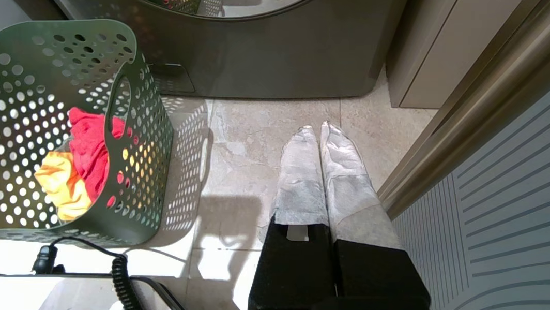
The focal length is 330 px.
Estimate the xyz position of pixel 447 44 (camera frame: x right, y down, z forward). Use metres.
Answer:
(0.342, -0.218, 0.633)

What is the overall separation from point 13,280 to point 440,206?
58.1cm

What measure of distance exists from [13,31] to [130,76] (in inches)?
9.60

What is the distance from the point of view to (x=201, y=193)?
2.530 feet

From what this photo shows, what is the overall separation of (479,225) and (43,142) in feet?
2.545

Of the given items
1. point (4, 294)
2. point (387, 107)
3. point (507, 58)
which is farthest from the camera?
point (387, 107)

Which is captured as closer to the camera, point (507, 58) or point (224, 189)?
point (507, 58)

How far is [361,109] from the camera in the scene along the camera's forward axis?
2.710ft

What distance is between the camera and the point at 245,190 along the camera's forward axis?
76.7 centimetres

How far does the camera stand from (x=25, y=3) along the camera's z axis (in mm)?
665

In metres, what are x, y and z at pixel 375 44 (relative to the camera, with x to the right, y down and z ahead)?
(0.213, -0.232, 0.686)

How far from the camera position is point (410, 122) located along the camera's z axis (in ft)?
2.632

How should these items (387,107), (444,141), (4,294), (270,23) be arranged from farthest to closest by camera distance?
(387,107) → (270,23) → (4,294) → (444,141)

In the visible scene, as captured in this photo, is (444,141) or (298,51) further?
(298,51)

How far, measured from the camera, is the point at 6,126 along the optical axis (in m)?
0.622

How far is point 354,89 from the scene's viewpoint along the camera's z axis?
2.675 ft

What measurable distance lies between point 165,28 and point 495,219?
63.8cm

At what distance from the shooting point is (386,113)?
2.681 feet

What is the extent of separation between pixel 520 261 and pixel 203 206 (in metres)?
0.627

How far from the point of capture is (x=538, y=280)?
21.5 centimetres

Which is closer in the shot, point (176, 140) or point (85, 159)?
point (85, 159)

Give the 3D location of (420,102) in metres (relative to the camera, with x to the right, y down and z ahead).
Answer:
(0.361, -0.129, 0.802)

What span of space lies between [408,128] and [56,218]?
2.649 ft
